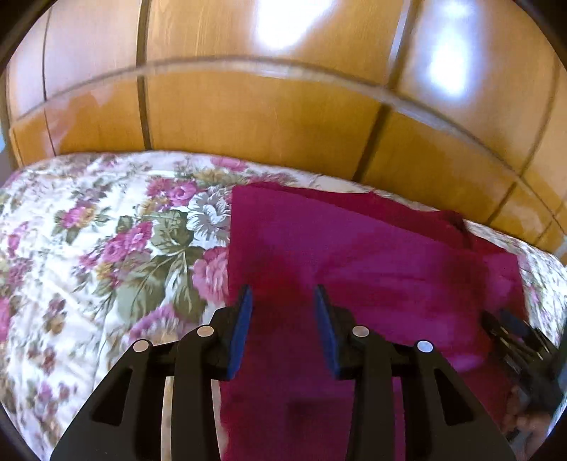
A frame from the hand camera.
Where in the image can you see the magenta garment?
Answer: x=372, y=270
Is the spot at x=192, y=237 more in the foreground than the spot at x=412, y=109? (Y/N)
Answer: Y
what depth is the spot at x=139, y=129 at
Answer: 30.2 cm
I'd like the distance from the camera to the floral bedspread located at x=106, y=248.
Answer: 15.7 cm
